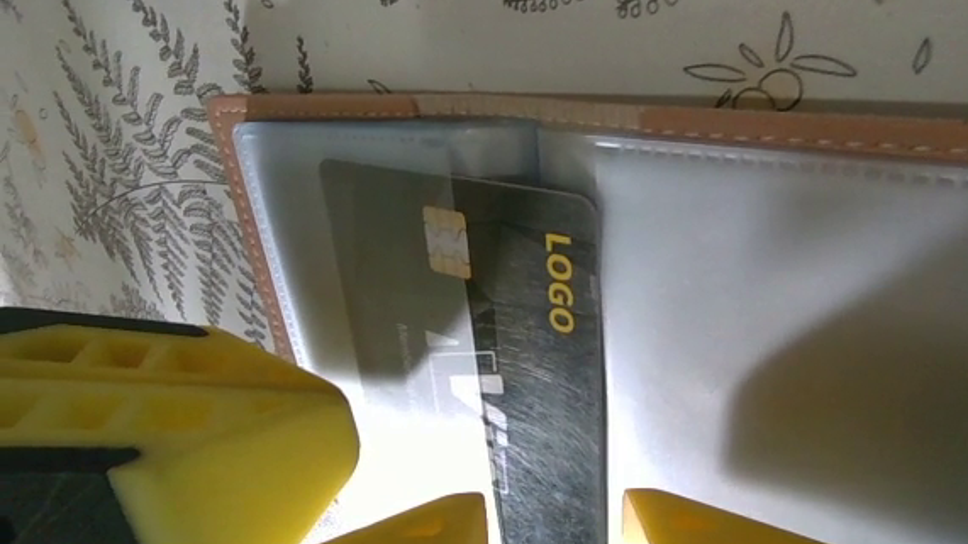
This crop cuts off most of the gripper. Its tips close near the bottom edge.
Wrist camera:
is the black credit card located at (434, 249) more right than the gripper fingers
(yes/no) No.
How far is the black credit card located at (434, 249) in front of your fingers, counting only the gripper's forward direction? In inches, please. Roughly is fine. Around 1 inch forward.
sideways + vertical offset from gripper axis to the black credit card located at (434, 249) You'd move 0.019 m left and 0.030 m up.
